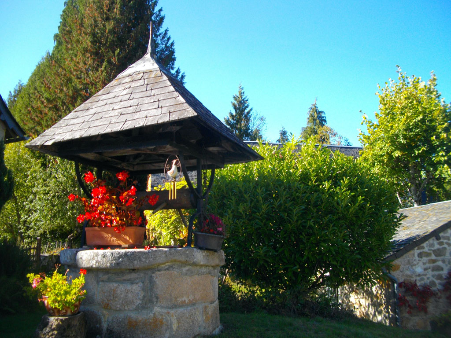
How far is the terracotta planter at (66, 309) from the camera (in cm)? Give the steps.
Endpoints: (41, 300), (80, 306)
Actual span ≈ 30.4 cm
Span in the image = √((80 - 41)² + (306 - 300)²) = 39 px
Focal length ≈ 400 px
Distance from the camera = focal length × actual span / span in the image = 400 × 30.4 / 39 = 311.8 cm
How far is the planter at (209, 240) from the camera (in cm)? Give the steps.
Endpoints: (193, 235), (224, 239)
Actual span ≈ 28.1 cm
Span in the image = √((224 - 193)² + (239 - 235)²) = 31 px
Distance from the camera = focal length × actual span / span in the image = 400 × 28.1 / 31 = 362.6 cm
